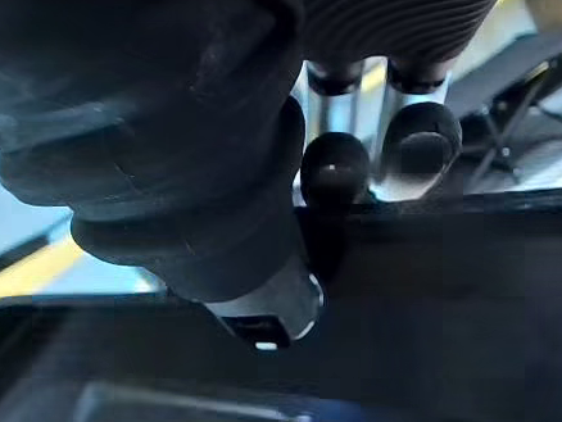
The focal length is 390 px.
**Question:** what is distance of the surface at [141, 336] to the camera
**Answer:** 14.5 centimetres.

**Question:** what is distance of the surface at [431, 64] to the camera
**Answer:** 10.0 centimetres.

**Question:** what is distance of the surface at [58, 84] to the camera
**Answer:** 4.7 centimetres.

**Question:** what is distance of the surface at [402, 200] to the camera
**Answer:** 12.0 centimetres.

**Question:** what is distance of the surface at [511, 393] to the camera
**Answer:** 10.9 centimetres.

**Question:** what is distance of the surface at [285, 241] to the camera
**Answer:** 8.8 centimetres.

